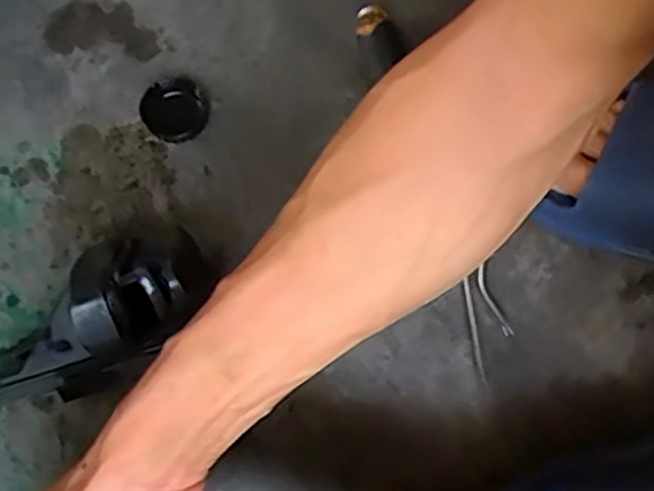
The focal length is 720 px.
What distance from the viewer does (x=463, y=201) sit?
0.994 ft

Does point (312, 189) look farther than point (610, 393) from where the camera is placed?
No

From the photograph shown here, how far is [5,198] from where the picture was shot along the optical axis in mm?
499

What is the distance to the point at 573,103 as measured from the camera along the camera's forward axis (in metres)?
0.291

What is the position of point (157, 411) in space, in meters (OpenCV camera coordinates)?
(-0.075, 0.073, 0.320)

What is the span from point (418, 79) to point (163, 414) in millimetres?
182

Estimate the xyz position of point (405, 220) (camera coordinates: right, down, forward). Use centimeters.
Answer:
(3.4, -1.1, 30.4)

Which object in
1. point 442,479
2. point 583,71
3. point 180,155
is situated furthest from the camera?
point 180,155

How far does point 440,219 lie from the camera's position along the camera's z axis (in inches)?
12.01

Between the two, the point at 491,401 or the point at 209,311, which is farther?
the point at 491,401

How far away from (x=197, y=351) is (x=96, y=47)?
303mm

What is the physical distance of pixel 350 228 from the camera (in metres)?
0.306

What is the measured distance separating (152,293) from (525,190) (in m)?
0.208

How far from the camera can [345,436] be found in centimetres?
45.5

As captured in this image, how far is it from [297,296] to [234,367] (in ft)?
0.142

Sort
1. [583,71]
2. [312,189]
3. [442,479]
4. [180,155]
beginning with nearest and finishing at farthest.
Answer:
[583,71] → [312,189] → [442,479] → [180,155]

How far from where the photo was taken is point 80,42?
1.745 feet

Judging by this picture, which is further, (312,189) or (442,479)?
(442,479)

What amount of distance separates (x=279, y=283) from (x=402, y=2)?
0.304m

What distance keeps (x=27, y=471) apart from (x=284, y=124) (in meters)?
0.281

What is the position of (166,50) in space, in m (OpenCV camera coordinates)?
(-0.117, -0.142, 0.528)

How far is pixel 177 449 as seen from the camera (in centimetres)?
32.8

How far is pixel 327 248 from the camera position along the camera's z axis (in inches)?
12.19
